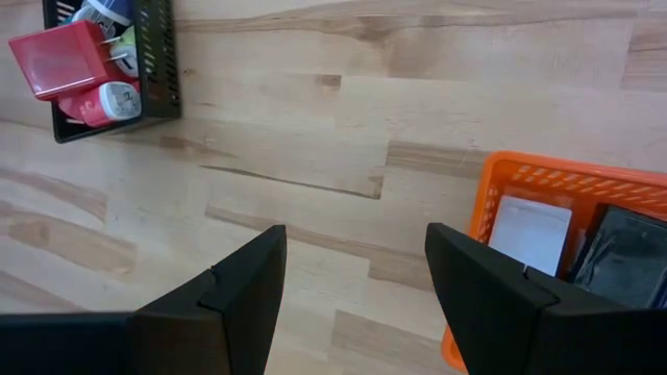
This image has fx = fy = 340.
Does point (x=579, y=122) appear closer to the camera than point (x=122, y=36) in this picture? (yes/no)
yes
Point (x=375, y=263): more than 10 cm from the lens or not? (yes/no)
yes
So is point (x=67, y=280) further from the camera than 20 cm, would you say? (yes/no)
yes
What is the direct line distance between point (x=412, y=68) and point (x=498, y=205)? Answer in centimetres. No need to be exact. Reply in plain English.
~11 cm
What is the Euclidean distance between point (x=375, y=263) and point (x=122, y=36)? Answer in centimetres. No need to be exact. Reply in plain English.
approx 27 cm
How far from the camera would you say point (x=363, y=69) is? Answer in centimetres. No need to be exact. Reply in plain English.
About 25 cm.
